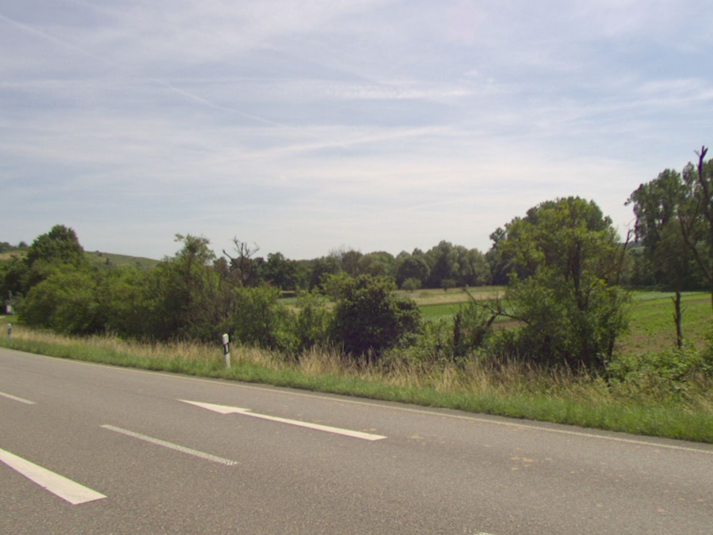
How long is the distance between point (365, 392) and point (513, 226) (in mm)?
8813

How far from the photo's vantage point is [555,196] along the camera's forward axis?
610 inches

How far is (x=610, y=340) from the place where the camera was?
16.4m

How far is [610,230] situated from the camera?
1778 cm

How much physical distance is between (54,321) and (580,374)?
4542 cm

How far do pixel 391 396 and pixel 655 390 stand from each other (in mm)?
5822

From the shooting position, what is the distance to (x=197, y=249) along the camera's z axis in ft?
109

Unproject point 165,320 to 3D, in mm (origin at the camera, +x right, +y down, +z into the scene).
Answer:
(-10172, 2759, 33460)

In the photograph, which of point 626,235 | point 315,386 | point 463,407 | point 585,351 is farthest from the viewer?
point 626,235

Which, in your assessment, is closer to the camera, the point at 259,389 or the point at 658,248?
the point at 259,389

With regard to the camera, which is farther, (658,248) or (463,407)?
(658,248)

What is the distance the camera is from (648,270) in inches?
646

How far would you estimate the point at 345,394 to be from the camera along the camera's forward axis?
11.1 metres

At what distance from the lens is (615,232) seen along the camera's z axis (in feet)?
58.4

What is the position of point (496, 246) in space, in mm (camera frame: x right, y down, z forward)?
(4135, -578, 18659)

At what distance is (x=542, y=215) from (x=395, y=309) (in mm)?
5862

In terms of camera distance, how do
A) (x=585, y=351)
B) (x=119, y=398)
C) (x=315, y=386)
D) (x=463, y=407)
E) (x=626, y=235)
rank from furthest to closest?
1. (x=626, y=235)
2. (x=585, y=351)
3. (x=315, y=386)
4. (x=119, y=398)
5. (x=463, y=407)

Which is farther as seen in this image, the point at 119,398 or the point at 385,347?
the point at 385,347

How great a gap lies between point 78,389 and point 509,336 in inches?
435

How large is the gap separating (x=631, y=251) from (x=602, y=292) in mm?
1287

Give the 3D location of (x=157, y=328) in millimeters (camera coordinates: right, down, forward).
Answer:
(-10341, 3071, 32504)

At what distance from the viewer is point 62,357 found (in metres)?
21.7

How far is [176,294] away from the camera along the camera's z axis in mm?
32035
